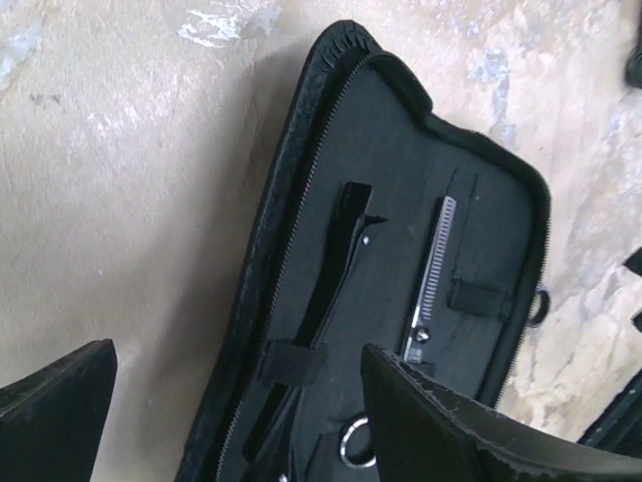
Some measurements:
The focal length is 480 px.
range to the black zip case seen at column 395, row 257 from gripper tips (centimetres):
11.6
